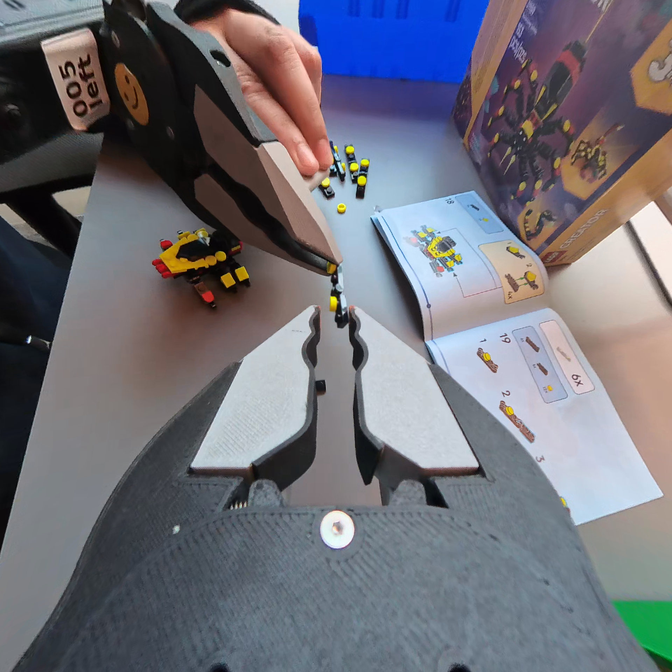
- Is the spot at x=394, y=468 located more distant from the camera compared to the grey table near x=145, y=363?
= no
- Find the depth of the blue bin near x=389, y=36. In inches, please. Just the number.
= 11.4
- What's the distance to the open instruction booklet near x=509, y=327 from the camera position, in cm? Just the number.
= 21.1
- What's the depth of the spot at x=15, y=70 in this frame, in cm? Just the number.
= 11.7
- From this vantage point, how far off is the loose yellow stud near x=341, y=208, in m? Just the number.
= 0.259
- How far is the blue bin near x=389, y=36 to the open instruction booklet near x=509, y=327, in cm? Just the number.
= 31.9
